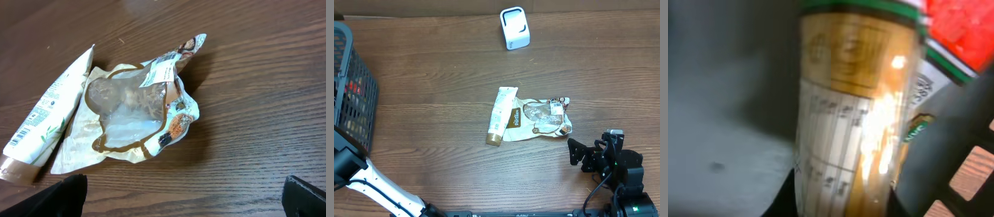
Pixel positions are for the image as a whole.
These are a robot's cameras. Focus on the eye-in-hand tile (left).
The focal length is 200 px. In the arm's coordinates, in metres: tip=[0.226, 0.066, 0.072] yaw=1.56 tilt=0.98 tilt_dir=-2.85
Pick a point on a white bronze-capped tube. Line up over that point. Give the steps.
White bronze-capped tube: pixel (47, 119)
Going straight down, the gripper lands at: (226, 200)
Offset right in the picture ≈ -0.227 m
Offset up in the picture ≈ 0.106 m
Picture right, in the arm's axes = (cos(yaw), sin(yaw)) = (cos(1.56), sin(1.56)) = (0.011, 1.000)
Picture up, in the arm's axes = (-sin(yaw), cos(yaw)) = (-1.000, 0.011)
Move = offset right × picture right + offset up × picture up = -0.227 × (0.011, 1.000) + 0.106 × (-1.000, 0.011) = (-0.108, -0.226) m
Target = tip + move = (0.226, 0.066) + (-0.108, -0.226) = (0.118, -0.160) m
Length of the move = √((-0.108)² + (-0.226)²) = 0.250 m
Already lined up (within 0.02 m)? 0.250 ≥ 0.02, so no
